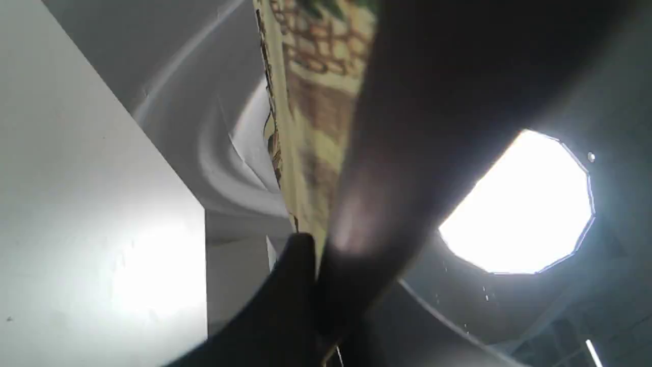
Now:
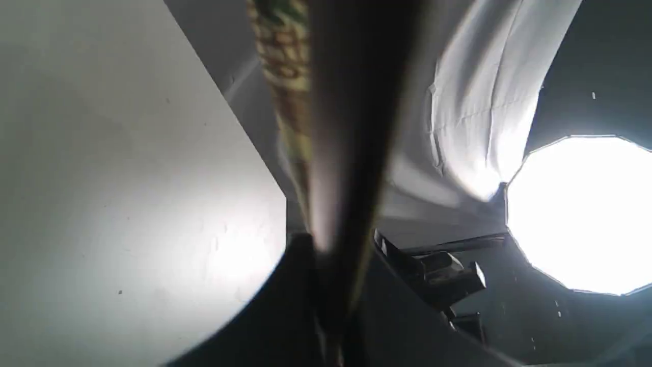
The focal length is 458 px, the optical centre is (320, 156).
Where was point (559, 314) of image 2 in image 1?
[486, 297]
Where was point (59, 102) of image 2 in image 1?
out of view
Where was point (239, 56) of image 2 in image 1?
[152, 67]
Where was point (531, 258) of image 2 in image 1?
[453, 248]
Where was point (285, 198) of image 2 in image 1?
[203, 207]
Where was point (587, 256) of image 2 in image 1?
[503, 240]
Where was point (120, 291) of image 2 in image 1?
[9, 318]
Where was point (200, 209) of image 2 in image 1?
[102, 226]
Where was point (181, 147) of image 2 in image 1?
[75, 164]
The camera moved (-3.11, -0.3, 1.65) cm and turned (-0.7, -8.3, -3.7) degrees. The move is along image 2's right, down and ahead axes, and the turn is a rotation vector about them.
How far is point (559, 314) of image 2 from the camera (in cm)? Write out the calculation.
Same point in image 1: (486, 297)
Lens distortion: small
Corrected for the turn = (486, 297) rotated by (0.7, 8.3, 3.7) degrees = (555, 313)
Disparity in x = 555 - 559 = -4 px, too small to triangulate
Estimated depth ≈ 486.2 cm
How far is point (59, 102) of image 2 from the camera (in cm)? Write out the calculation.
Same point in image 1: out of view, so can't triangulate
Estimated depth ≈ 31.5 cm
